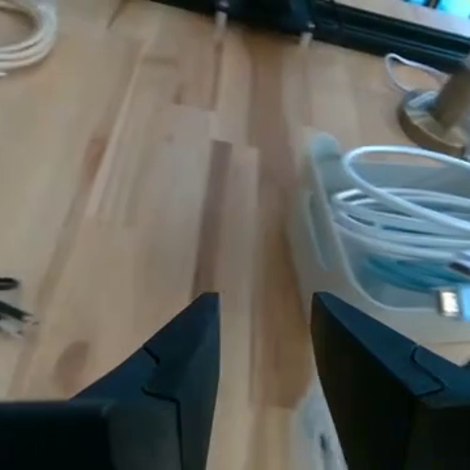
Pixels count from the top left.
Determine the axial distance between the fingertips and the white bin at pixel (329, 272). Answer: 0.137 metres
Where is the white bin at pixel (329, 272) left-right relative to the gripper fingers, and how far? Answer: right: 0.048 metres
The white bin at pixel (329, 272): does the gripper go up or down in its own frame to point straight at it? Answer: down
